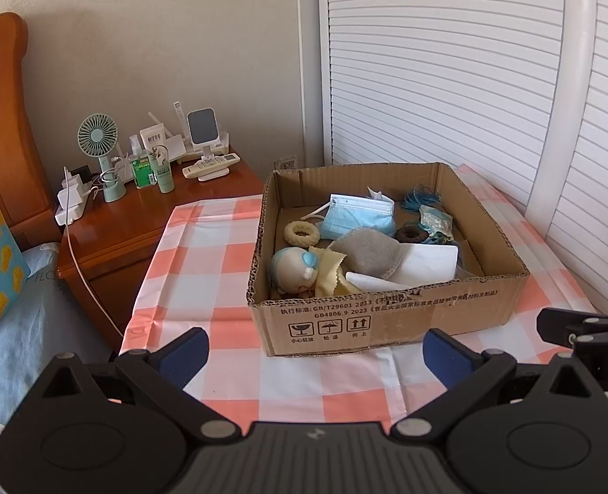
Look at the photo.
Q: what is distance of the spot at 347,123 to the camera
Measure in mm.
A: 940
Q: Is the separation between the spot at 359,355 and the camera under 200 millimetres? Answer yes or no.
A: no
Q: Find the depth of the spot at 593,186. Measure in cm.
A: 33.0
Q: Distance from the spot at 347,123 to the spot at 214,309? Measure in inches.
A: 30.1
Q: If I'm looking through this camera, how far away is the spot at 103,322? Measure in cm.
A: 62.5
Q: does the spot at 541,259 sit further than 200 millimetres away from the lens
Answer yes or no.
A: yes
